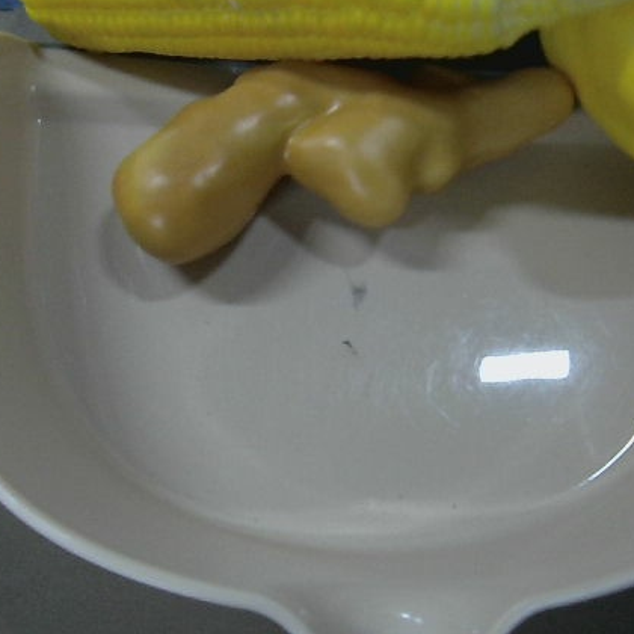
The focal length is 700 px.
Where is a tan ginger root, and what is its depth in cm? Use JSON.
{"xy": [361, 138], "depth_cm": 18.3}
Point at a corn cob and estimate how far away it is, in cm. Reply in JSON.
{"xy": [177, 20], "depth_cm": 19.0}
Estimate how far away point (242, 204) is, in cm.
19.9
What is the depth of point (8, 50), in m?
0.216
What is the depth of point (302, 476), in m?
0.208
